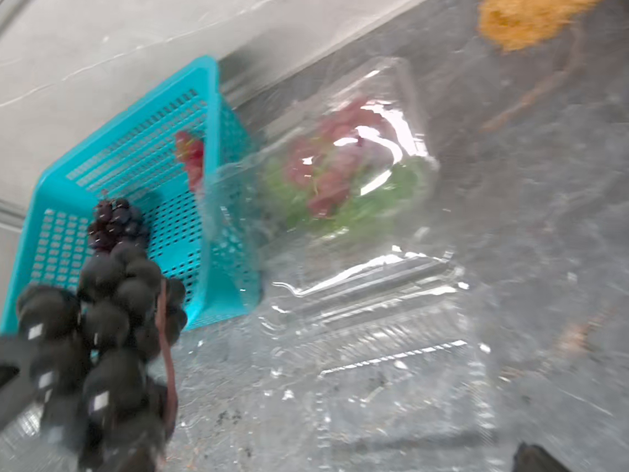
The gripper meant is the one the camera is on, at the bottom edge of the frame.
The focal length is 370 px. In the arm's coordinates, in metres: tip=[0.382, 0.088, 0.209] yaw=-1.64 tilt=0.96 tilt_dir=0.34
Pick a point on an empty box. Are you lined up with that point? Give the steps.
Empty box: pixel (401, 376)
Spot straight below the gripper: (483, 431)
Gap right in the image ~ -0.059 m
Gap up in the image ~ 0.035 m
Image right, in the arm's axes = (cos(yaw), sin(yaw)) = (cos(-1.64), sin(-1.64)) = (-0.069, -0.998)
Image up, in the arm's axes = (-sin(yaw), cos(yaw)) = (0.998, -0.069)
Move = gap right * image right + gap up * image up = -0.059 * (-0.069, -0.998) + 0.035 * (0.998, -0.069) = (0.039, 0.056) m
New position = tip + move = (0.382, 0.088) + (0.039, 0.056) = (0.421, 0.144) m
Length of the move = sqrt(0.039**2 + 0.056**2) = 0.068 m
Lined up (within 0.02 m)? 0.068 >= 0.02, so no
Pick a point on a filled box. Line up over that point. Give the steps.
Filled box: pixel (355, 164)
Spot straight below the gripper: (483, 431)
Gap right in the image ~ -0.060 m
Gap up in the image ~ 0.178 m
Image right, in the arm's axes = (cos(yaw), sin(yaw)) = (cos(-1.64), sin(-1.64)) = (-0.069, -0.998)
Image up, in the arm's axes = (-sin(yaw), cos(yaw)) = (0.998, -0.069)
Move = gap right * image right + gap up * image up = -0.060 * (-0.069, -0.998) + 0.178 * (0.998, -0.069) = (0.182, 0.048) m
New position = tip + move = (0.382, 0.088) + (0.182, 0.048) = (0.564, 0.136) m
Length of the move = sqrt(0.182**2 + 0.048**2) = 0.188 m
Lined up before moving (within 0.02 m)? 0.188 >= 0.02, so no
